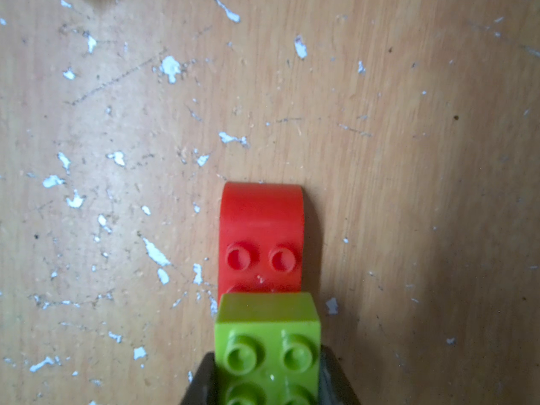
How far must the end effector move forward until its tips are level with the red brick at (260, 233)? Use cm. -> 2.7 centimeters
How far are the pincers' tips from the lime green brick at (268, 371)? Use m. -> 0.012 meters
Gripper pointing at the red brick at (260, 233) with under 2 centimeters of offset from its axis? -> Nope
